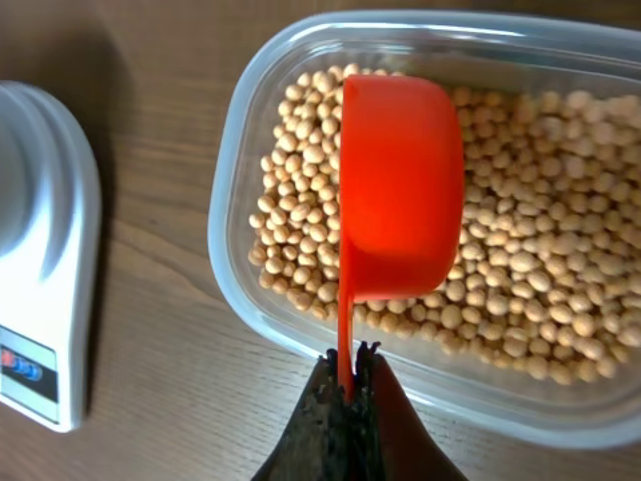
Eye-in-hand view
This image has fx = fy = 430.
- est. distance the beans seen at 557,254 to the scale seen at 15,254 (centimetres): 29.0
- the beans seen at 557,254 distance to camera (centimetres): 14.5
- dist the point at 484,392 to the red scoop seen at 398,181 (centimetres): 7.9
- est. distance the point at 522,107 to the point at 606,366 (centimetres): 8.6
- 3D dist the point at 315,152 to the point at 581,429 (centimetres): 12.3
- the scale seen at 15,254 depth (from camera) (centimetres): 26.6
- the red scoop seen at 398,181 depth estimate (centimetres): 9.0
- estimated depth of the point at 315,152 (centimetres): 16.4
